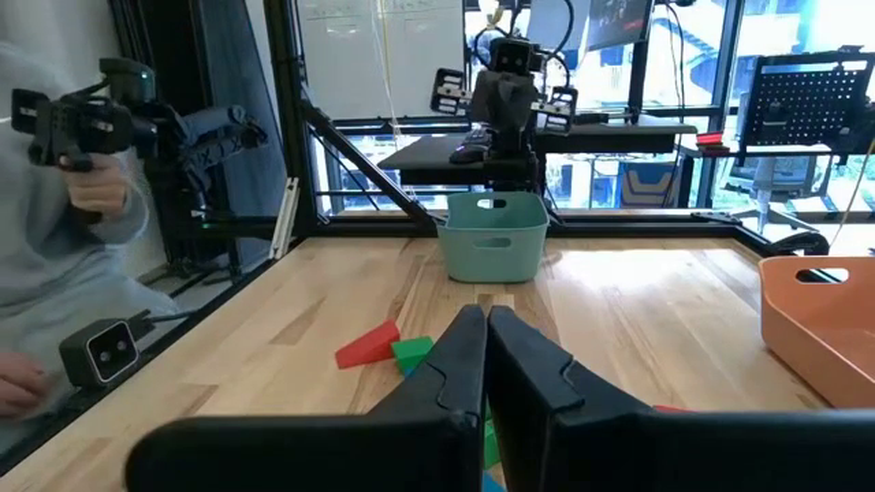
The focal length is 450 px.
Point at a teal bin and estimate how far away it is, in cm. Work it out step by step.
Pixel: (494, 233)
Opposite edges: (439, 237), (544, 237)
Size in the image = 544 - 439 = 105 px
Physical size ≈ 13.4 cm
Depth = focal length · physical size / size in the image = 450 · 13.4 / 105 = 57.4 cm
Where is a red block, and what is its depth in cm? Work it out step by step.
Pixel: (369, 350)
Opposite edges: (341, 368), (398, 333)
Size in the image = √((398 - 341)² + (368 - 333)²) = 67 px
Physical size ≈ 6.3 cm
Depth = focal length · physical size / size in the image = 450 · 6.3 / 67 = 42.3 cm
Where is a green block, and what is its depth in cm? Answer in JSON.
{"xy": [408, 349], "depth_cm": 40.9}
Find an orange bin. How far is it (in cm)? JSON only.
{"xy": [818, 315], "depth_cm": 43.3}
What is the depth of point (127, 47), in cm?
237.0
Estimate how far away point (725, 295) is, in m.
0.537
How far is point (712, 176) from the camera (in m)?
3.231
